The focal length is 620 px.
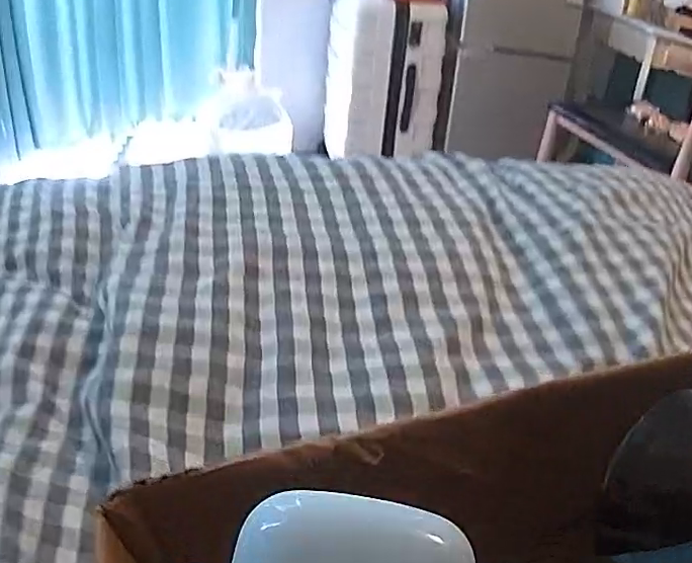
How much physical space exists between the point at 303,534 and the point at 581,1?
201.1 cm

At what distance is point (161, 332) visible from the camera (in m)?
0.313

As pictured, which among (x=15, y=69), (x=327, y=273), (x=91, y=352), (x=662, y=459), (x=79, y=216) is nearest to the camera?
(x=662, y=459)

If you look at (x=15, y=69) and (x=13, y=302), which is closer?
(x=13, y=302)

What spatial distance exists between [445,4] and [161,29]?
0.948 m

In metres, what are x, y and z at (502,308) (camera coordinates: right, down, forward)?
(0.095, 0.014, 0.374)

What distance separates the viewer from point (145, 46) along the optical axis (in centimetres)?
197.4

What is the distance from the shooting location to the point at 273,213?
420mm

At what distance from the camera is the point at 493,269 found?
0.399m

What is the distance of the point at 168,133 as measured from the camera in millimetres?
1750

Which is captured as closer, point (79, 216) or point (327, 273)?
point (327, 273)

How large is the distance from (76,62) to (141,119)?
32.9 cm

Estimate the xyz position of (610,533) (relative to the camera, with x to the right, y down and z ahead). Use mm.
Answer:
(62, 56, 127)

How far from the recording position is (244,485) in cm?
15.1

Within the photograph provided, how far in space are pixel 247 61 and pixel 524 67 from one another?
0.913 m

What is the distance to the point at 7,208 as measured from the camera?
1.432ft

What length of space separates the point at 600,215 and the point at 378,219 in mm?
165

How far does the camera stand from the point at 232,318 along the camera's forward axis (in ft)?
1.087

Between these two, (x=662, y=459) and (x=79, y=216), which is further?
(x=79, y=216)

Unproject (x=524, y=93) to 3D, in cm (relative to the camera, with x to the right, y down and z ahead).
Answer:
(54.2, -60.4, 183.4)

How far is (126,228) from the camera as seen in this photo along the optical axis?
40.2 cm

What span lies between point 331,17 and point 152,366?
6.306 ft

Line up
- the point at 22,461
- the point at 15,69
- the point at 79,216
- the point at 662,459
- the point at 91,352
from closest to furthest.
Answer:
the point at 662,459
the point at 22,461
the point at 91,352
the point at 79,216
the point at 15,69
